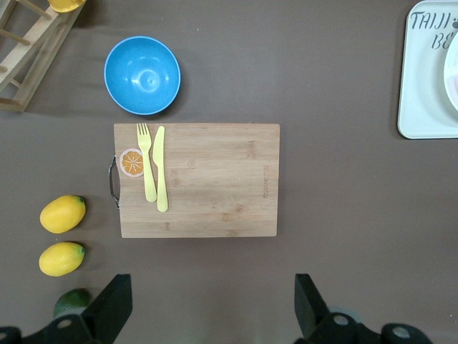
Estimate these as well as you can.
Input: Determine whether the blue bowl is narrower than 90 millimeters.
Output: No.
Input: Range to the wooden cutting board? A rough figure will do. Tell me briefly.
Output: 562 millimeters, roughly.
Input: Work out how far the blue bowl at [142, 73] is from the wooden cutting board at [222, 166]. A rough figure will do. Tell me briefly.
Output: Looks like 235 millimeters.
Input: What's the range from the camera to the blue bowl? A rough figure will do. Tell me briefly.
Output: Depth: 526 millimeters.
